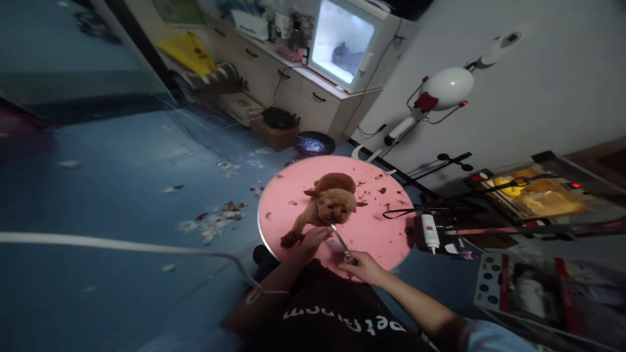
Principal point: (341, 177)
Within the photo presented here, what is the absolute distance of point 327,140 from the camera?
1223 millimetres

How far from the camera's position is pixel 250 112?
146.4 centimetres

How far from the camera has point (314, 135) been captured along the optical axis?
4.198ft

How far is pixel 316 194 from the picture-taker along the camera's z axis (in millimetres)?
479

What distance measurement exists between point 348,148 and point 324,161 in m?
1.170

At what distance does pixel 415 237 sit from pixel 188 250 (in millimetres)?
1603

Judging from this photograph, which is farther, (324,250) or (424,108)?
(424,108)

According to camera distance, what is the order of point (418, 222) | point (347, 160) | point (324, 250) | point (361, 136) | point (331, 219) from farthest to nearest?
point (361, 136), point (347, 160), point (418, 222), point (324, 250), point (331, 219)

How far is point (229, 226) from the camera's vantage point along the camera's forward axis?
4.181ft

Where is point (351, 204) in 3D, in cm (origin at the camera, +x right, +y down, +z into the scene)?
(2.9, 10.4, 44.3)

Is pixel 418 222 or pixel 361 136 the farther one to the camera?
pixel 361 136

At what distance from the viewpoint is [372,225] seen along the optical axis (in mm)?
669

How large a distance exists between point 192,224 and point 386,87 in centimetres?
224.6

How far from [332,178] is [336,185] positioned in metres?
0.048

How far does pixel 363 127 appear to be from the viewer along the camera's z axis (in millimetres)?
1760

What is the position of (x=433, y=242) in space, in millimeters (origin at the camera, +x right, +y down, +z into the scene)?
(337, 319, 567)

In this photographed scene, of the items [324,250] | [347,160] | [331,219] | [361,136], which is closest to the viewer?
[331,219]

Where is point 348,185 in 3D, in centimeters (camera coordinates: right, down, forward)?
(2.6, 4.7, 62.4)

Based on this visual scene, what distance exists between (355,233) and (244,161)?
4.824 ft

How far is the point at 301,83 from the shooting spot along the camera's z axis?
1.111m

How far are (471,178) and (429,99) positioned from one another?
89.3 cm

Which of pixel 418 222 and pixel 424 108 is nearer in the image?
pixel 418 222

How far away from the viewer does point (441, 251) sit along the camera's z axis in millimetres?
572
